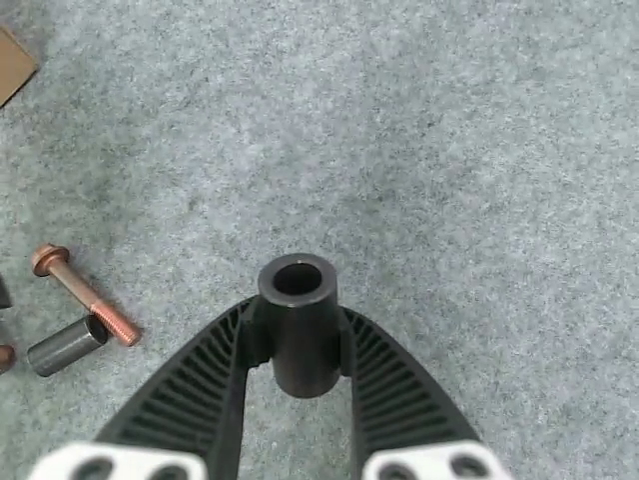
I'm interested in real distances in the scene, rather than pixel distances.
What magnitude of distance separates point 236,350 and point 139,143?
21.5cm

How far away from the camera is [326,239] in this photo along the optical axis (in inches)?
10.02

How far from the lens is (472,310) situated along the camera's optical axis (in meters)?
0.24

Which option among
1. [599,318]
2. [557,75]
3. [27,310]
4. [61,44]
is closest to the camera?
[599,318]

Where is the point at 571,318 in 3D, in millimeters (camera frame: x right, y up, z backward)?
(125, -40, -233)

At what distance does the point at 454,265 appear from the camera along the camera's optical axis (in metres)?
0.25

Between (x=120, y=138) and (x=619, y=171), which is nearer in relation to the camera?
(x=619, y=171)

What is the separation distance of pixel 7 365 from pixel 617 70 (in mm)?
388

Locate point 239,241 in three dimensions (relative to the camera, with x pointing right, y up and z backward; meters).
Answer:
(-0.051, -0.001, -0.257)

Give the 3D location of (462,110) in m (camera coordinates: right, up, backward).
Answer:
(0.081, 0.078, -0.273)

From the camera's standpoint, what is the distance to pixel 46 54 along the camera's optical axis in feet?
1.00

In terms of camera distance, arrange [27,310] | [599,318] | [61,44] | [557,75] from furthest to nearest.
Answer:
[61,44]
[557,75]
[27,310]
[599,318]

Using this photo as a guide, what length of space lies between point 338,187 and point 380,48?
0.325 feet

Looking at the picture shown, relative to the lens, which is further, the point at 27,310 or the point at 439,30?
the point at 439,30

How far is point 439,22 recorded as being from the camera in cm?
29.2

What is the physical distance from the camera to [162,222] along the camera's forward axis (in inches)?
10.38

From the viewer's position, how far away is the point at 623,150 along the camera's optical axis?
10.20 inches

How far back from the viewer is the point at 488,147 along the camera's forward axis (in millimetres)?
265

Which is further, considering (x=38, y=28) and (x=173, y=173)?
(x=38, y=28)

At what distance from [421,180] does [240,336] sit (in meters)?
0.18

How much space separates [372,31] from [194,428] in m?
0.28

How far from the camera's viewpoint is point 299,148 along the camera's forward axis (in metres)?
0.27

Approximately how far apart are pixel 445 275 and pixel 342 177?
0.08 meters
